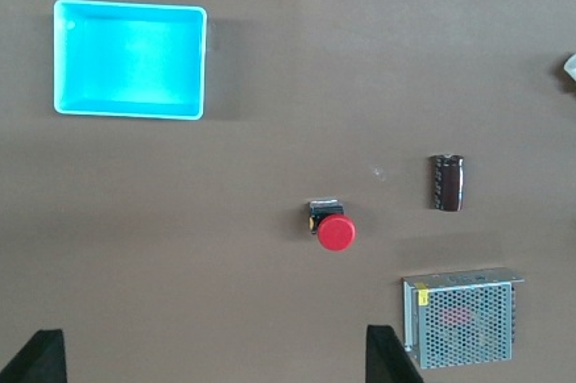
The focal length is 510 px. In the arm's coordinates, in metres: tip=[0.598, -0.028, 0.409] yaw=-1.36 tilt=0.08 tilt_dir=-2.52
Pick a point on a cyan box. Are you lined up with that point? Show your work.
Cyan box: at (129, 58)
Where the gripper would land: (230, 143)
Error right in the image ≈ -0.107 m
Error up in the image ≈ 0.096 m
Image right, in the arm's axes = (cos(yaw), sin(yaw)) = (cos(-1.36), sin(-1.36)) = (0.209, -0.978)
Image up, in the arm's axes = (-sin(yaw), cos(yaw)) = (0.978, 0.209)
Move = error right × image right + error up × image up = -0.107 × (0.209, -0.978) + 0.096 × (0.978, 0.209) = (0.072, 0.125) m
New position = tip + move = (0.598, -0.028) + (0.072, 0.125) = (0.670, 0.097) m
Length of the move = √(0.072² + 0.125²) = 0.144 m
Lined up (within 0.02 m)? 0.144 ≥ 0.02, so no
